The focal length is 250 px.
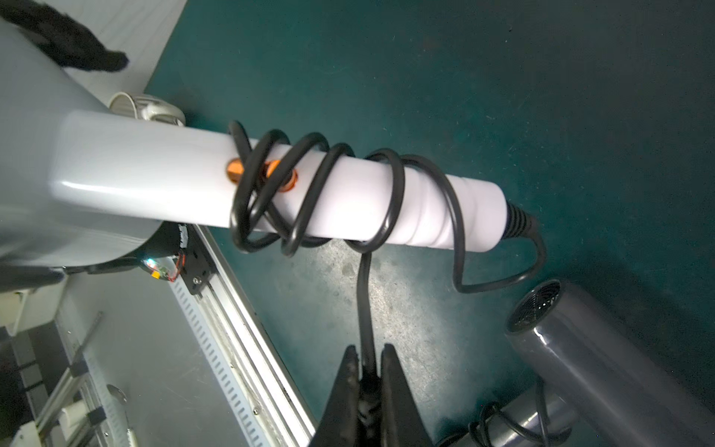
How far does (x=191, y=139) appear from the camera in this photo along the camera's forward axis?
0.090 metres

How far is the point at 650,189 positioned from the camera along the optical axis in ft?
0.717

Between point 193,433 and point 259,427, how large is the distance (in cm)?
17.2

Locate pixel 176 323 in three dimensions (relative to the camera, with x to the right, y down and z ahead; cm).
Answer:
(-36.5, 18.9, 48.2)

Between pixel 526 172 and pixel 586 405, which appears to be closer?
pixel 586 405

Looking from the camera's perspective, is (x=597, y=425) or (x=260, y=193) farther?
(x=597, y=425)

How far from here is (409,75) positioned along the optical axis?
0.303m

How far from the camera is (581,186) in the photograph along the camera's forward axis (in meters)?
0.237

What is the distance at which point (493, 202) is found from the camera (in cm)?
11.7

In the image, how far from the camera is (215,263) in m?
0.434

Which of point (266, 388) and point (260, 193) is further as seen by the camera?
point (266, 388)

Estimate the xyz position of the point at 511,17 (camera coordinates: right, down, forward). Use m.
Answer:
(0.151, -0.193, 0.260)

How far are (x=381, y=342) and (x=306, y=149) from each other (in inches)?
11.16

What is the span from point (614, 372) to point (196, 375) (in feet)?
1.913

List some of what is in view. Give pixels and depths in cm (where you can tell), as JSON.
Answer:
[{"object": "white dryer", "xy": [348, 193], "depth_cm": 9.9}, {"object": "grey dryer", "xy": [603, 348], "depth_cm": 18.4}, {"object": "cord", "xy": [363, 294]}]

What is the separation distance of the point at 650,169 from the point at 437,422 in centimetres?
31.5

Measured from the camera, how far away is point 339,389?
0.234ft

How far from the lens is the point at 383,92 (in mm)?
316
